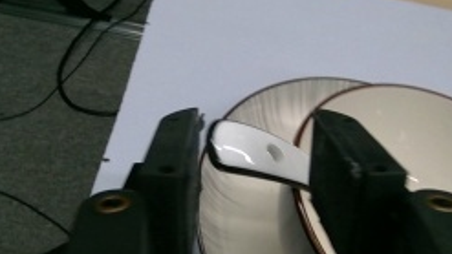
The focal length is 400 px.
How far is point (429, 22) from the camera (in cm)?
35.8
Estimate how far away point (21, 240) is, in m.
0.831
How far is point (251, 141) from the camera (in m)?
0.116
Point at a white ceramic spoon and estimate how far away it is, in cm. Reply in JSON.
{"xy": [258, 158], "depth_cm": 11.6}
